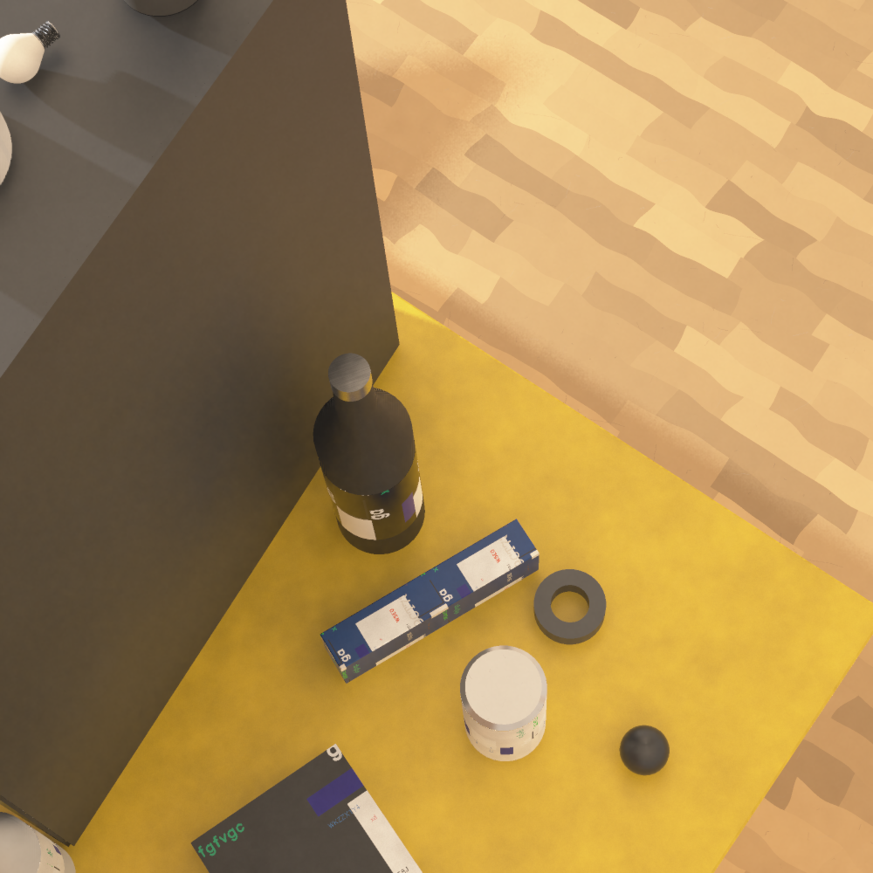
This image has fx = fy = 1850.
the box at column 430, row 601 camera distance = 1.50 m
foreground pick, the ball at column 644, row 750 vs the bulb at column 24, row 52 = the bulb
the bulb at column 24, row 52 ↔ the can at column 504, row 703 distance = 0.62 m
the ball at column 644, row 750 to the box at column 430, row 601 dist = 0.21 m
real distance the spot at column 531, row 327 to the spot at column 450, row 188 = 0.24 m
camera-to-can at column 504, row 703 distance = 1.40 m
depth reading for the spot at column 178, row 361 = 1.19 m
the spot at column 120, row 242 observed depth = 1.03 m
